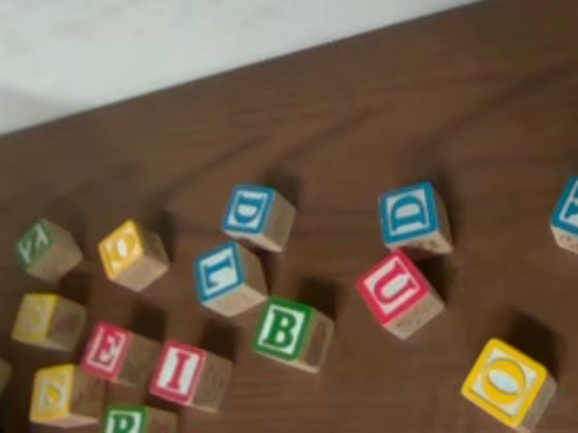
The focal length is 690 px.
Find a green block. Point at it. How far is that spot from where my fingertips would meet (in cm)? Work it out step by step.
Where the fingertips would meet: at (323, 398), depth ≈ 9.5 cm
Green block: at (286, 318), depth ≈ 36.7 cm
Ahead = object depth − fingertip depth = 36.7 − 9.5 = 27.2 cm
Right of the fingertips ≈ -2.0 cm
Down from the fingertips ≈ 5.7 cm
Distance = √(ahead² + right² + down²) = √(27.2² + (-2.0)² + 5.7²) = 27.9 cm
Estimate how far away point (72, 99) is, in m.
0.559
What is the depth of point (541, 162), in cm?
37.9
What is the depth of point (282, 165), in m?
0.456
